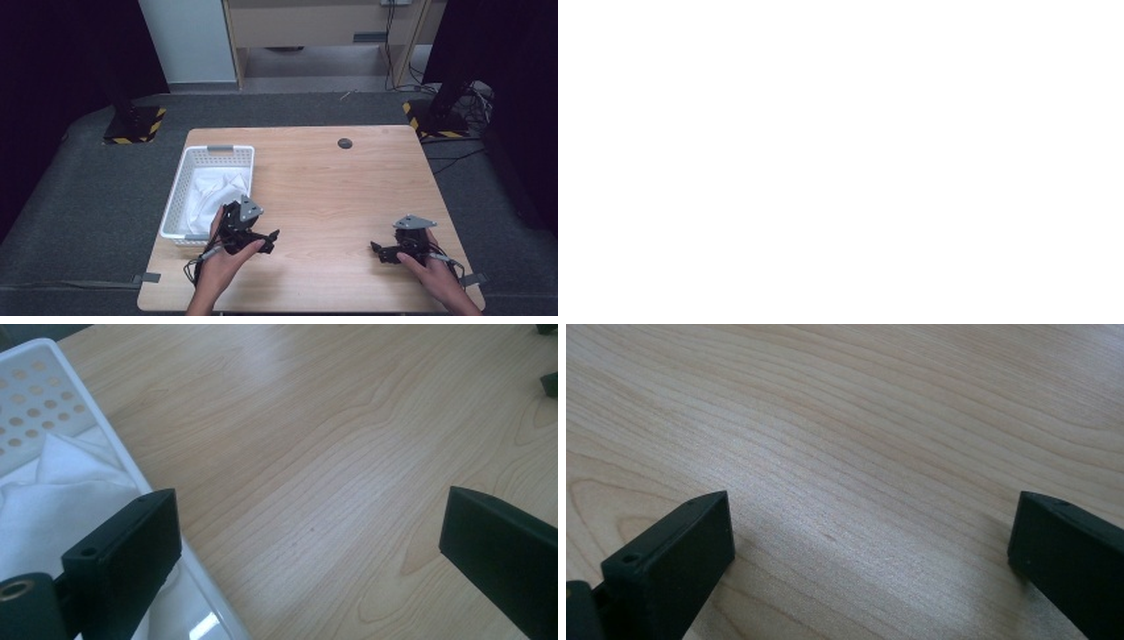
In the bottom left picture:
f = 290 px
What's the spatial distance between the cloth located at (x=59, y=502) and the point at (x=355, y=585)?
approx. 18.9 centimetres

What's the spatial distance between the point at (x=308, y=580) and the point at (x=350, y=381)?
approx. 20.0 centimetres

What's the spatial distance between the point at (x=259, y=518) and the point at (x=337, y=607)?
approx. 8.5 centimetres

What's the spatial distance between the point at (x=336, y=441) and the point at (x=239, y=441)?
approx. 8.9 centimetres

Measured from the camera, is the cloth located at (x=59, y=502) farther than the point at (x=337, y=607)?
no

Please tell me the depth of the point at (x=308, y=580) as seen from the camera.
approx. 19.9 centimetres

